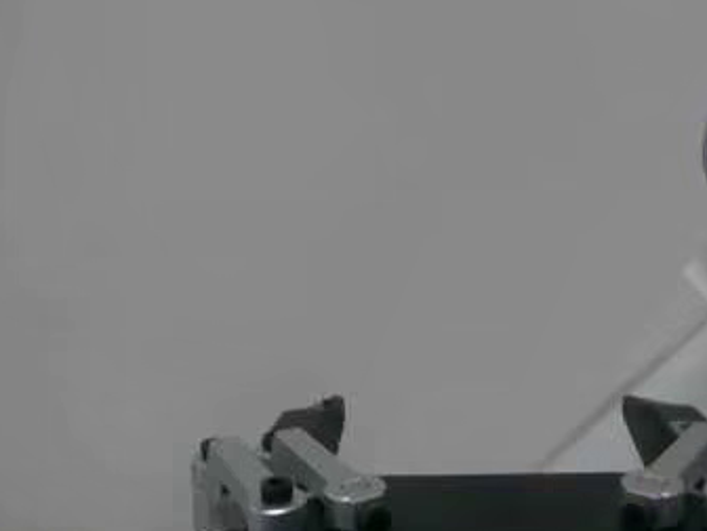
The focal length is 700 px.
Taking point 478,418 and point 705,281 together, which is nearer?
point 705,281

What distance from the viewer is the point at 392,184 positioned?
58.4cm

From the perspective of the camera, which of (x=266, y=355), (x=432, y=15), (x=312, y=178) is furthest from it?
(x=266, y=355)

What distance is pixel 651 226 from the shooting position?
0.578 m

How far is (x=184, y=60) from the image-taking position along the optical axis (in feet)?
1.864

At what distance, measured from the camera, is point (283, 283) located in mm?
615

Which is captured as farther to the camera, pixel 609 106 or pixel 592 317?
pixel 592 317

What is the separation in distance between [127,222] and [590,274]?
400mm

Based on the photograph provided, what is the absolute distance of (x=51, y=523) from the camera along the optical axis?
27.39 inches

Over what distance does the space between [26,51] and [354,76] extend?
25.7 cm

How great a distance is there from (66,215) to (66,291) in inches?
2.63

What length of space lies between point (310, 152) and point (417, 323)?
175 mm

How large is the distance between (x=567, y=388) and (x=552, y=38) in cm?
31.2

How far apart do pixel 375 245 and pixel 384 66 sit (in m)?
0.149

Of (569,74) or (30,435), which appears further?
(30,435)

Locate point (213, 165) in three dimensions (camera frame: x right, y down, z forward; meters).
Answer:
(-0.113, -0.083, 0.590)

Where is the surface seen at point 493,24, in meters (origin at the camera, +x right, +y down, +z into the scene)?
(0.112, -0.192, 0.541)

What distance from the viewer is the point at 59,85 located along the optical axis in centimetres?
58.2

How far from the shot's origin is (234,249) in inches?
24.00

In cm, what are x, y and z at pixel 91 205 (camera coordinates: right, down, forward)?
(-21.5, -5.0, 60.7)

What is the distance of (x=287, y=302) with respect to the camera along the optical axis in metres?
0.620

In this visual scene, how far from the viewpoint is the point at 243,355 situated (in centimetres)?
63.6

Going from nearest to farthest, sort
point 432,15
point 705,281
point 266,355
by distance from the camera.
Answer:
point 705,281 < point 432,15 < point 266,355
